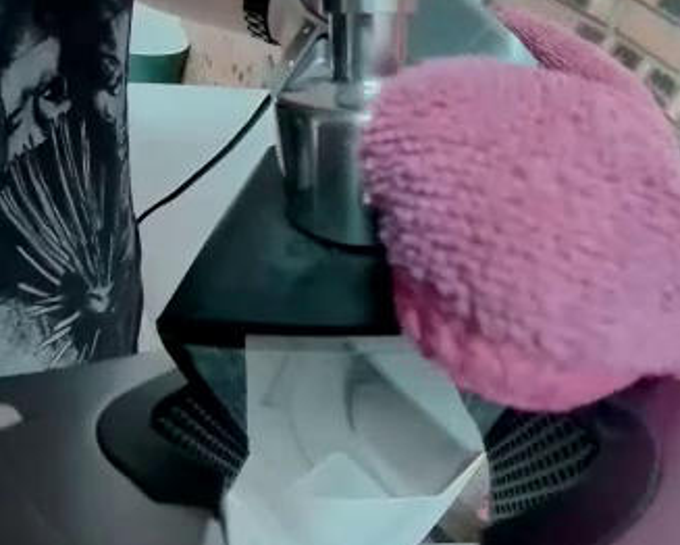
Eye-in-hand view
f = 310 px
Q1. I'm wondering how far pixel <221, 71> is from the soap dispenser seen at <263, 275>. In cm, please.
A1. Around 150.5 cm.

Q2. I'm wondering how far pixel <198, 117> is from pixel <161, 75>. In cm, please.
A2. Around 116.6 cm.

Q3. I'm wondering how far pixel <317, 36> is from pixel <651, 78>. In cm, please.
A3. Around 47.5 cm.

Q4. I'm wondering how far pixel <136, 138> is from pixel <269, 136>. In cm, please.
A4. Around 32.6 cm.

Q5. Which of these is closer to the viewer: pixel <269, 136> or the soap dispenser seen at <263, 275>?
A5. The soap dispenser seen at <263, 275>.

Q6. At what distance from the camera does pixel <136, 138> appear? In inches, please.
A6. Around 23.6 in.

